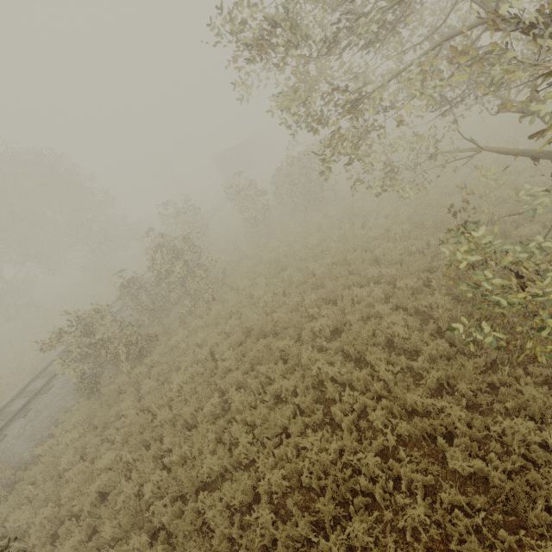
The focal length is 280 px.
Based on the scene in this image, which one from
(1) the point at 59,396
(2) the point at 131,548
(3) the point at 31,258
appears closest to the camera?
(2) the point at 131,548

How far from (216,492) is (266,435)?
1549mm

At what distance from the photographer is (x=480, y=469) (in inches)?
182

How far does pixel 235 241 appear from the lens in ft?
65.4

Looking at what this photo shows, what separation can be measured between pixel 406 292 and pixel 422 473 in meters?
4.79

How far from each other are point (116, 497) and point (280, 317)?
20.2 feet

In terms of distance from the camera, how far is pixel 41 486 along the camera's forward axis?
804 cm

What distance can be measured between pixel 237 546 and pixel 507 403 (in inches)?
226

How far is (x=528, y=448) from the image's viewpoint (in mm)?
4727

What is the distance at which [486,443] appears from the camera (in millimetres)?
5004

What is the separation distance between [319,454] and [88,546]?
5598 millimetres

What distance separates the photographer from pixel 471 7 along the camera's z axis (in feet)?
10.6

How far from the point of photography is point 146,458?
7328 millimetres

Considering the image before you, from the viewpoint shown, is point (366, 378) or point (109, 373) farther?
point (109, 373)

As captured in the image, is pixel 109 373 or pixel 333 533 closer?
pixel 333 533

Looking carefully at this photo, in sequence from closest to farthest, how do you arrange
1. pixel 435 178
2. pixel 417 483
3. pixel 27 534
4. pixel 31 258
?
pixel 417 483, pixel 27 534, pixel 435 178, pixel 31 258

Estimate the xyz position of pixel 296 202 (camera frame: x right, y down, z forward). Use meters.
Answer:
(1.43, -5.20, 19.45)

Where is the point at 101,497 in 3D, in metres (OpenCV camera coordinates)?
(-4.59, 5.81, 7.25)

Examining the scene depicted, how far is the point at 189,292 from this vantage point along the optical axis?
554 inches

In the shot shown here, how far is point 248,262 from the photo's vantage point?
14852 millimetres

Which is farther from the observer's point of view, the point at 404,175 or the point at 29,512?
the point at 404,175

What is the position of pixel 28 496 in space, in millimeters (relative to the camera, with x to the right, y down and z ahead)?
(-7230, 6425, 8047)

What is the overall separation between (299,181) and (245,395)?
14.8 meters
